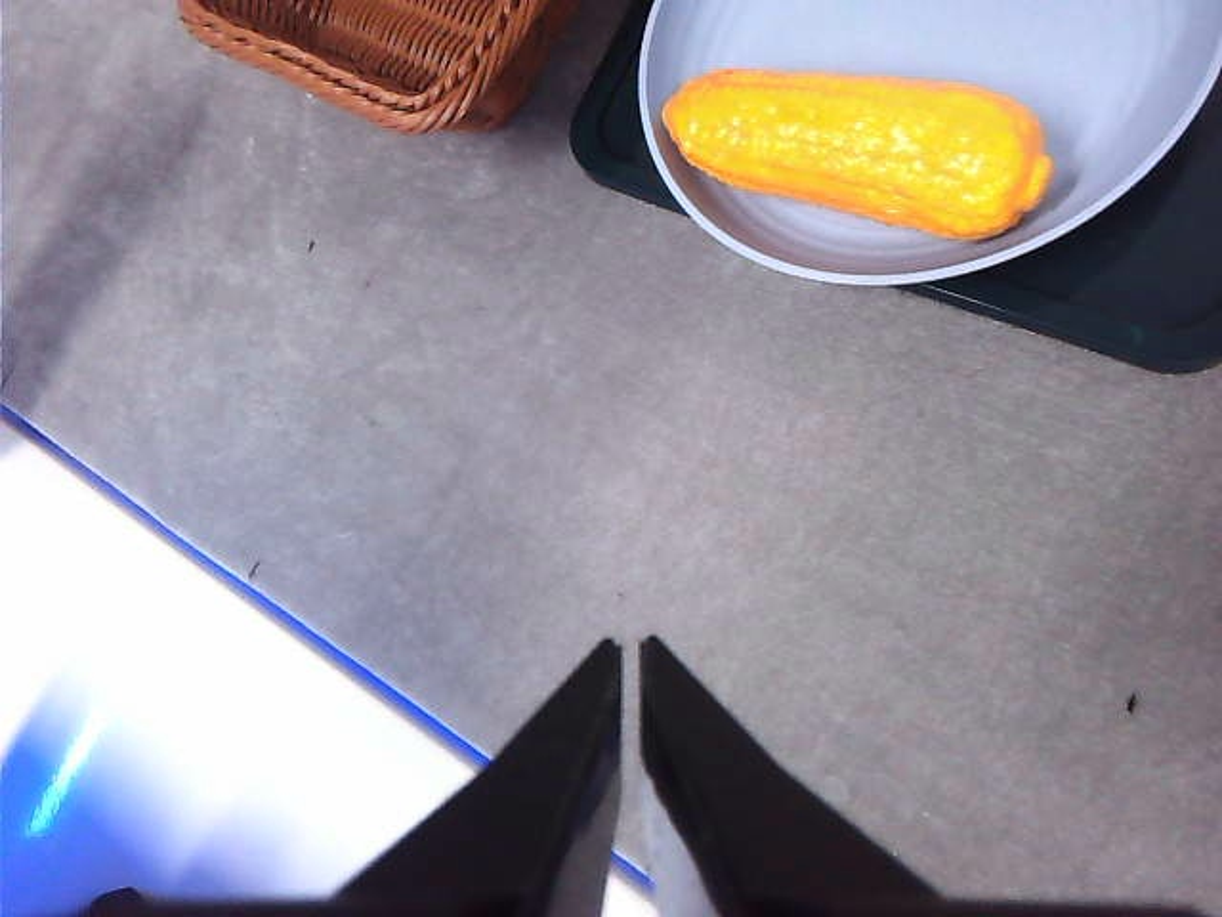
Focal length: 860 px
[request] Which one's nearer, the basket at (413, 65) or the black tray at (1127, 287)?
[reply] black tray
[request] Can you tell how far the corn at (948, 161) is from the camera in mm? Number only.
[reply] 272
[request] Longest side of the corn at (948, 161) — how long in mm? Number only.
[reply] 134
